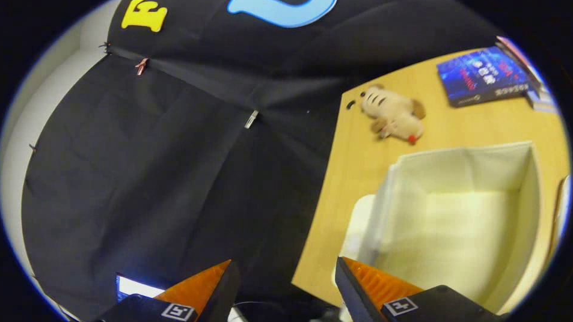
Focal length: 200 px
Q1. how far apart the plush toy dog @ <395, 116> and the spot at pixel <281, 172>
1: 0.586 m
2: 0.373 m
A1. 1

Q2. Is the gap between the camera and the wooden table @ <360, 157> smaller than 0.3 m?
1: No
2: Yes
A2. 1

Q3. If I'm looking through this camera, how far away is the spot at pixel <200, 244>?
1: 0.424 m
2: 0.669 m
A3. 2

